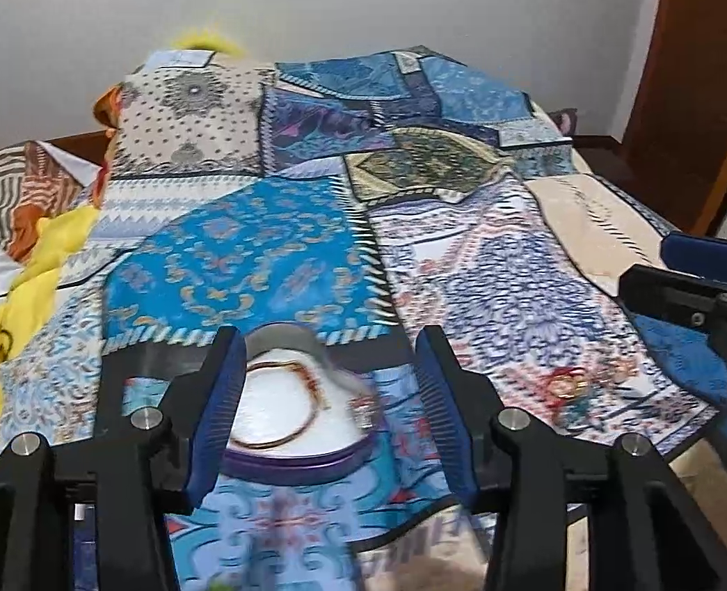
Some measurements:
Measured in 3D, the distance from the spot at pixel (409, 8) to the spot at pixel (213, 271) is 1.43 m.
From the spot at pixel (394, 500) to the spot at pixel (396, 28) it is 1.56 m.
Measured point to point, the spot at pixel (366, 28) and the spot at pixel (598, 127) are 1.44 m apart.
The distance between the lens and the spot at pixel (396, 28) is 1.34 m.
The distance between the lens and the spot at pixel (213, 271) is 0.32 m.
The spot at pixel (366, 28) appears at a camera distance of 1.31 m.
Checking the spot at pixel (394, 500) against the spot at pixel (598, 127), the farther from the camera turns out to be the spot at pixel (598, 127).
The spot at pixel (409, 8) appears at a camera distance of 1.29 m.
